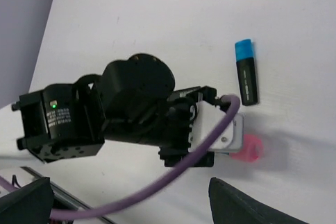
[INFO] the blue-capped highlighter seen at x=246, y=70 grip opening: 2.8 cm
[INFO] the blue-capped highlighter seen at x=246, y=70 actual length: 10.7 cm
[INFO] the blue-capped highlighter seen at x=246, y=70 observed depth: 42.9 cm
